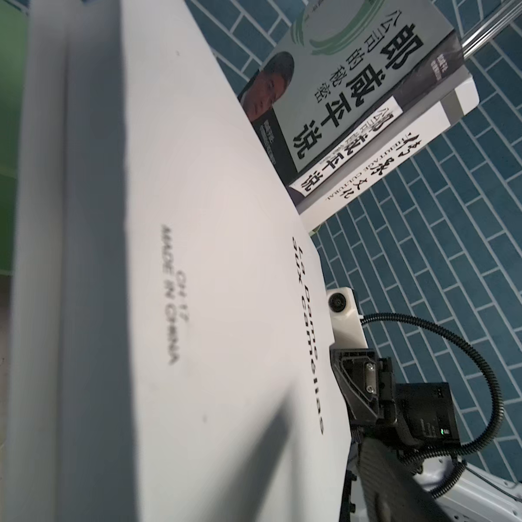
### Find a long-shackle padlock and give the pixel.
Long-shackle padlock not visible.

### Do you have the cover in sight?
Yes.

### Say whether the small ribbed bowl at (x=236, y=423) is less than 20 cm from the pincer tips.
Not in view.

